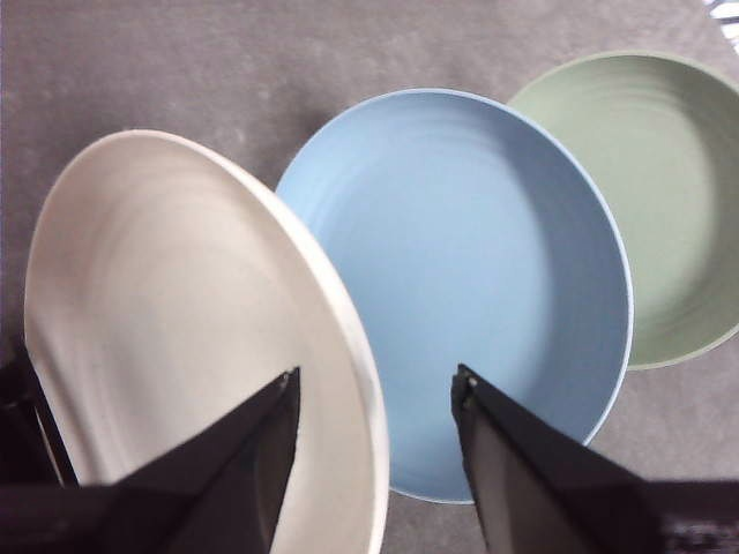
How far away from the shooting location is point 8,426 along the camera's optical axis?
9.92 inches

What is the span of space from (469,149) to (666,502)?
22.0 centimetres

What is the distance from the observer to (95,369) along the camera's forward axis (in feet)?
0.77

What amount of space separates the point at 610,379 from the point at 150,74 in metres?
0.35

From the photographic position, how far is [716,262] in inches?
12.67

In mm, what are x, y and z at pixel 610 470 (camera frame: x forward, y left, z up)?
(82, -36, -30)

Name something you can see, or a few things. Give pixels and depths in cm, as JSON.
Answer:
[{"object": "blue plate", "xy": [462, 266], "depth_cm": 26.8}]

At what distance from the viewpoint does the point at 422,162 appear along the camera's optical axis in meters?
0.27

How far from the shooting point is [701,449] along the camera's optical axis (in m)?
0.43

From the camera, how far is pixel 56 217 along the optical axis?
217mm

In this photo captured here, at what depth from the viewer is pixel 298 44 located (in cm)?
43.0

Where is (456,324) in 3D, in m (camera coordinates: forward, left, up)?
(0.272, -0.041, -0.024)

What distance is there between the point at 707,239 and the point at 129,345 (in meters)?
0.33

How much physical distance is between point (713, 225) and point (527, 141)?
0.17 metres

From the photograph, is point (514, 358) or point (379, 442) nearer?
point (379, 442)

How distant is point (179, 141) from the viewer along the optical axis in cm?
16.2

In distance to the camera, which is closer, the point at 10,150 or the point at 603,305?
the point at 603,305

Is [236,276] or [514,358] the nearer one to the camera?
[236,276]
